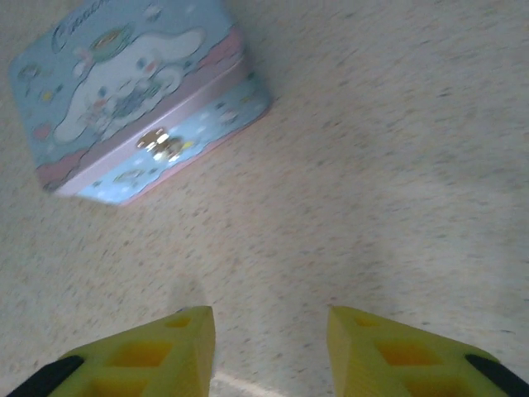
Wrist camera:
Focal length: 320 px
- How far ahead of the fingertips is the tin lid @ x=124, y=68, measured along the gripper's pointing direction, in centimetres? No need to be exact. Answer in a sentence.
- In the gripper's forward direction, the gap from the tips to the tin lid @ x=124, y=68 measures 17 cm.
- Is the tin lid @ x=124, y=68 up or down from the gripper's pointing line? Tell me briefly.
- You'd move up.
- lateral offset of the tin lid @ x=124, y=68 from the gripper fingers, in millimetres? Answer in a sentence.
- The TCP must translate sideways to align with the tin lid @ x=124, y=68, by 100 mm left.
